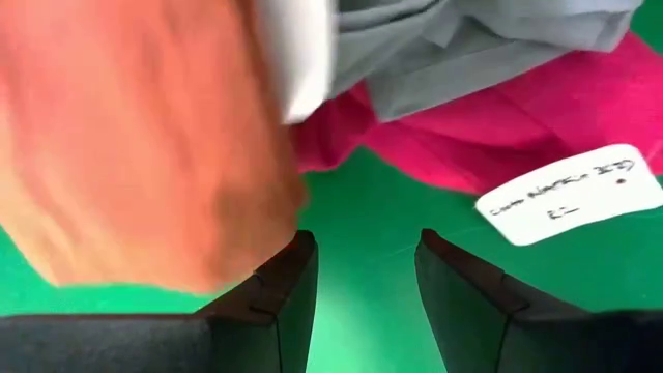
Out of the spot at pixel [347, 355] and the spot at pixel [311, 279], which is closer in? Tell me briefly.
Closer: the spot at pixel [311, 279]

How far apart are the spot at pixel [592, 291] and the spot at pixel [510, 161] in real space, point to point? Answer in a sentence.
The distance is about 7.2 cm.

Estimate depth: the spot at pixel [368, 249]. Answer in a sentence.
The depth is 14.1 cm.

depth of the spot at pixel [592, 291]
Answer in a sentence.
The spot at pixel [592, 291] sits about 14.7 cm away.

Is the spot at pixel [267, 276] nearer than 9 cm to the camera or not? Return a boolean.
true

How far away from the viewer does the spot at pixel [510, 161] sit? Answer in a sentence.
The camera is 13.5 cm from the spot at pixel [510, 161].

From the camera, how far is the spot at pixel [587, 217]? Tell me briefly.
13.9 cm or so.

